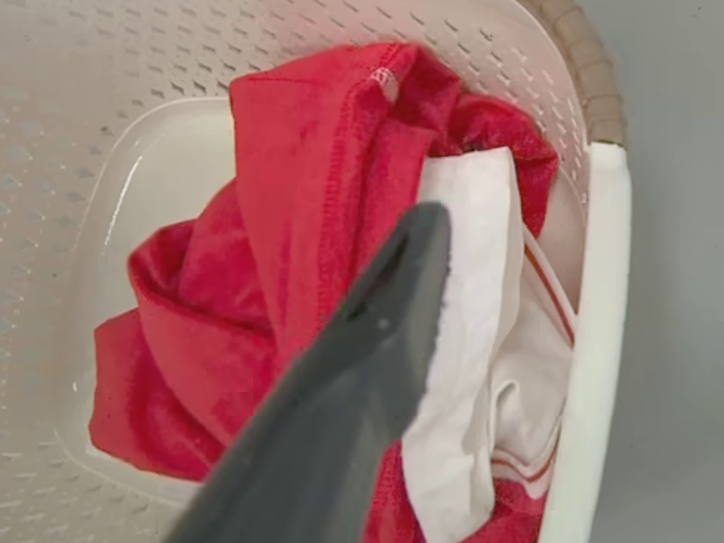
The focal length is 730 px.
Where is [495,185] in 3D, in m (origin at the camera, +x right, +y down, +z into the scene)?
(0.046, -0.031, 0.263)

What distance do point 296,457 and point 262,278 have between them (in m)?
0.207

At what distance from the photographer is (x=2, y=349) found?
400mm

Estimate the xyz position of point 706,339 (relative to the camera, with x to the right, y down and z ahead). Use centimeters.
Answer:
(15.0, 3.3, 30.6)

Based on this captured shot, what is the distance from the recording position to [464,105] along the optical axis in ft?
0.925

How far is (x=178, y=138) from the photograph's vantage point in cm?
41.3

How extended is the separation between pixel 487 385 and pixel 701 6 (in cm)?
21.1

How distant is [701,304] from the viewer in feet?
1.009

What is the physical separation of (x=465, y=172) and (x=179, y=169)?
0.630 ft

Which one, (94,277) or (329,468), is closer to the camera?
(329,468)

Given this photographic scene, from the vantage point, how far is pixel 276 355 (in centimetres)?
27.8

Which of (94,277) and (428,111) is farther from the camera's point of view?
(94,277)

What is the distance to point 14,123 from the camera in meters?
0.383

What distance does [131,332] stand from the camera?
330 millimetres

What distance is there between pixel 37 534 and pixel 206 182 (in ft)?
0.543

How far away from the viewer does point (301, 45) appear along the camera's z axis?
328 mm

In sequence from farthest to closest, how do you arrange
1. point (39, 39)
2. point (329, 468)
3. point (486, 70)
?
point (39, 39)
point (486, 70)
point (329, 468)

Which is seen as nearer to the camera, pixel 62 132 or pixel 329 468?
pixel 329 468

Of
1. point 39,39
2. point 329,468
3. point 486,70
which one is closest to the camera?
point 329,468

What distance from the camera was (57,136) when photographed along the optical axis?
401mm

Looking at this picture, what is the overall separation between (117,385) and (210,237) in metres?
0.069

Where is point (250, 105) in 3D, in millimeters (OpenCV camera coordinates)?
(-44, -68, 314)

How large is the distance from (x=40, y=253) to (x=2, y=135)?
0.060 meters
